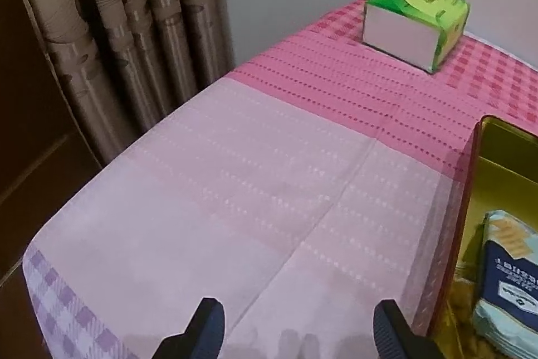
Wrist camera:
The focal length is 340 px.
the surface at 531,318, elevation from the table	5 cm.
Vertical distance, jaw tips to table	7 cm.
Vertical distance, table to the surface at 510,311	5 cm.
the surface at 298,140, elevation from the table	0 cm.
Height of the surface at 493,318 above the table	5 cm.
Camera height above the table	20 cm.
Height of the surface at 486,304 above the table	5 cm.
